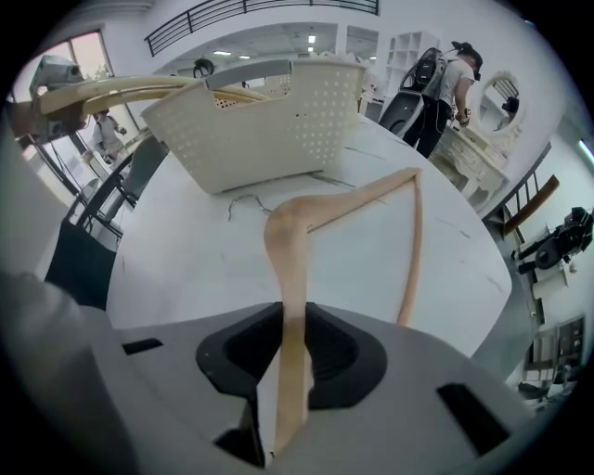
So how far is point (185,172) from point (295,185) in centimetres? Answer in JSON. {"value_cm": 27.4}
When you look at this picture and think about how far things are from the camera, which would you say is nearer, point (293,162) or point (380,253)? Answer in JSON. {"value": "point (380,253)"}
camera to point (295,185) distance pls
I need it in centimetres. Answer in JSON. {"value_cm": 19.6}
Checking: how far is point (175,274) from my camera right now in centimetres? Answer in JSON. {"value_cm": 13.9}
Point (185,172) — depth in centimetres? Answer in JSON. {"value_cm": 25.8}
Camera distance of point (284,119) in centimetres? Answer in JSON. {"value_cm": 12.1}
